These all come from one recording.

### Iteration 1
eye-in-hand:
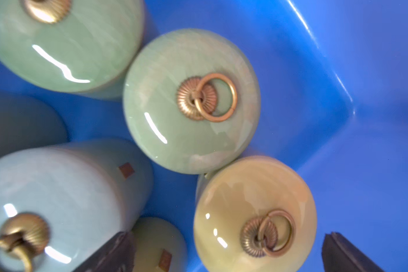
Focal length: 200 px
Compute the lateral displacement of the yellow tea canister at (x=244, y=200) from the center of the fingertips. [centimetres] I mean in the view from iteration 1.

right by 0.6 cm


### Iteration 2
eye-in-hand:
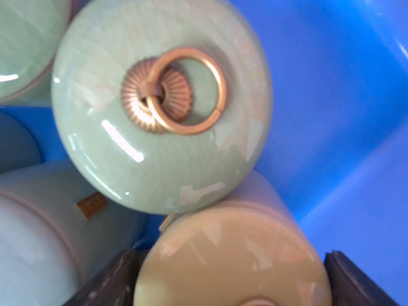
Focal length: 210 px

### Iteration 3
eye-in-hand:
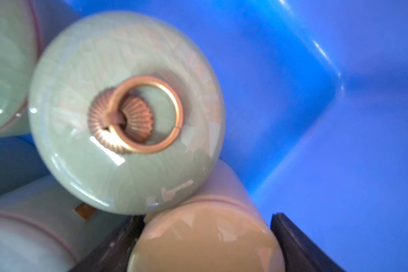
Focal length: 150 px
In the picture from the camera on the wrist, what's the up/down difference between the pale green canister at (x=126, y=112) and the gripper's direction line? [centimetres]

up by 7.1 cm

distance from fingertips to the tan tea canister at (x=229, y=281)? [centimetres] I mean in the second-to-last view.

2.9 cm

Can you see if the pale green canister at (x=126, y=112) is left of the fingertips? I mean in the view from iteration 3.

yes

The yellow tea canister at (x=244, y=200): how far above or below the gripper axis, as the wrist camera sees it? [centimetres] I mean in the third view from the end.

up by 0.4 cm

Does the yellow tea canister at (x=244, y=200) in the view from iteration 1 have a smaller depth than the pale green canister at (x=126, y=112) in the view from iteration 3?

no

